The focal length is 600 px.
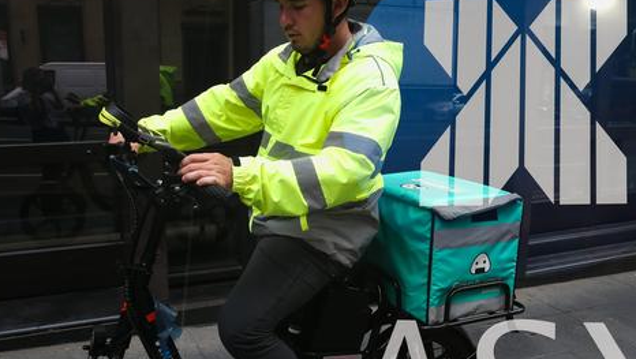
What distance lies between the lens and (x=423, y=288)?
2.38 meters

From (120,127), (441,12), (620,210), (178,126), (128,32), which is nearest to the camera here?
(120,127)

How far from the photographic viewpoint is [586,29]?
557cm

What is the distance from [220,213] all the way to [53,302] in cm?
129

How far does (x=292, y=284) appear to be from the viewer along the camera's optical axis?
87.2 inches

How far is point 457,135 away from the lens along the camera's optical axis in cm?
495

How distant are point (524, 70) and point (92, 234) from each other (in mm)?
3591

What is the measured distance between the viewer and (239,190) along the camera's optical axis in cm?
182

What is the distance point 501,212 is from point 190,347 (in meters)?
2.27

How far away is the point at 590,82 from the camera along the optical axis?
224 inches

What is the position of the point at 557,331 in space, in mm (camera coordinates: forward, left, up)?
(4197, -1665, -1052)

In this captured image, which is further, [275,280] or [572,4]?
[572,4]

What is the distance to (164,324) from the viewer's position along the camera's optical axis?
7.33ft

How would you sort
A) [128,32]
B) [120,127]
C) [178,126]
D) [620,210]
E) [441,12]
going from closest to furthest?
1. [120,127]
2. [178,126]
3. [128,32]
4. [441,12]
5. [620,210]

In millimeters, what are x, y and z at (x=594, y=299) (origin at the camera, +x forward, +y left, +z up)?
(4779, -2191, -951)

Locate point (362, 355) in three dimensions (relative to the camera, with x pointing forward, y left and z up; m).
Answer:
(2.57, -0.19, -0.75)

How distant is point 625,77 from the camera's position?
19.5ft

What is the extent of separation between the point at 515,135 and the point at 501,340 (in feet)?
5.95

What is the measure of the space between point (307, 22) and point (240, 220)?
8.48 feet

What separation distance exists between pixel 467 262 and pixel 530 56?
3037 millimetres

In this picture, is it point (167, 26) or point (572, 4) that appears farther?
point (572, 4)

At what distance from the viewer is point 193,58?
434 cm

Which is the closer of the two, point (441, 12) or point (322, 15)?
point (322, 15)
